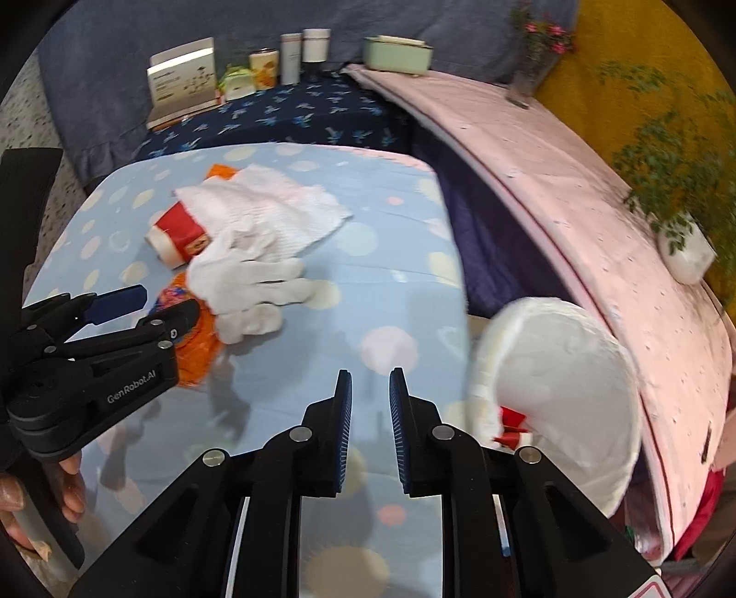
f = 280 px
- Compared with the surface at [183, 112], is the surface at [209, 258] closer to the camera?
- Yes.
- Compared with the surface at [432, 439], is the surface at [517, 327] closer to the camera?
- No.
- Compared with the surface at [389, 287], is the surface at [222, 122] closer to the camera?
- No.
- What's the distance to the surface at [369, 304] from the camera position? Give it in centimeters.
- 25.9 cm.
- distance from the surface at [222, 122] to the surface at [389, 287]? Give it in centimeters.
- 60.4 cm.
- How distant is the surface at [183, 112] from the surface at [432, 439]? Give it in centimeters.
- 86.3 cm.
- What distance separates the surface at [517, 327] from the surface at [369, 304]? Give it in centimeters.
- 14.2 cm.
